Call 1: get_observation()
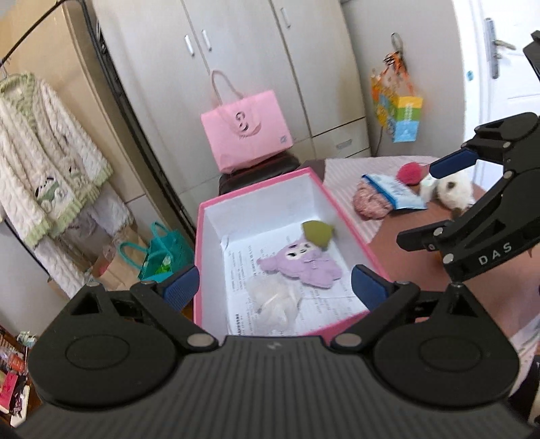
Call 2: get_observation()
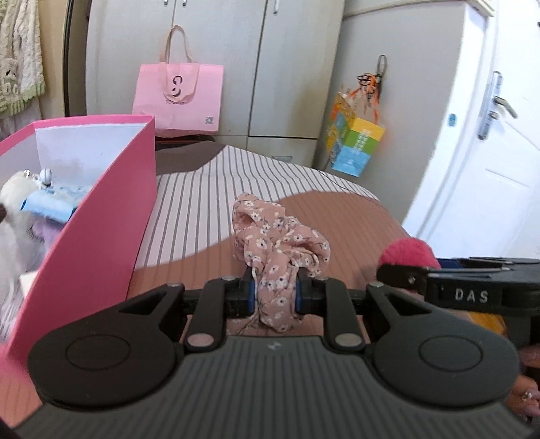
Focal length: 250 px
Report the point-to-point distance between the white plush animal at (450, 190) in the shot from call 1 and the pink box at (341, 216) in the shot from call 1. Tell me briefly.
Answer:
Somewhere around 23.8 centimetres.
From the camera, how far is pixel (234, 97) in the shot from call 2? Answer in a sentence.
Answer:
I'd estimate 94.8 centimetres.
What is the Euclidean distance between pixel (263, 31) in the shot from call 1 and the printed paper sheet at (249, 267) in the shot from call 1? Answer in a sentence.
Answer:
It's about 96.4 centimetres.
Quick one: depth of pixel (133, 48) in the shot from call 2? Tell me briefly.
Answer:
69.5 centimetres.
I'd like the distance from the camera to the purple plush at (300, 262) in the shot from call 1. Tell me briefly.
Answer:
Estimated at 36.8 centimetres.
